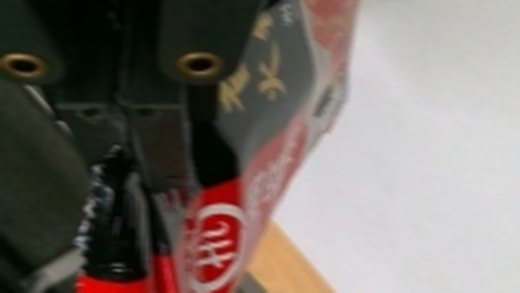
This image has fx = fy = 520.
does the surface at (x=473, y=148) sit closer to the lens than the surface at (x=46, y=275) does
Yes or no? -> yes
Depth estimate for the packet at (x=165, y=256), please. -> 11.0 cm.
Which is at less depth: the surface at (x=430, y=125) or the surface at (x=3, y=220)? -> The surface at (x=430, y=125), by the look of it.
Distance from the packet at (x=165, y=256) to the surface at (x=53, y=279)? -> I'd say 170.8 cm.
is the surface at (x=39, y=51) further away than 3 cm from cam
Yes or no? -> yes
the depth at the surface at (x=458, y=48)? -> It's 35.4 cm away.
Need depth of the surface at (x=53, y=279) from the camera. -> It's about 162.5 cm away.
